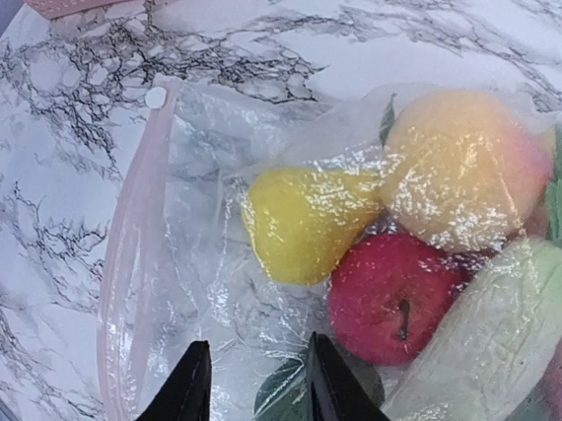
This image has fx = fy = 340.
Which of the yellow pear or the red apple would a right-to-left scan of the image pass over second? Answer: the yellow pear
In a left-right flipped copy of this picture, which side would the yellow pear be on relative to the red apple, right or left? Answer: right
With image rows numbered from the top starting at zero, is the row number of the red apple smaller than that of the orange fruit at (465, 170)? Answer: no
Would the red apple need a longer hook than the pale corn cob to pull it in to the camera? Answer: yes
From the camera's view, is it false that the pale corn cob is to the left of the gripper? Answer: yes
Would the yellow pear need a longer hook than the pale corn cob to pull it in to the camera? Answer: yes
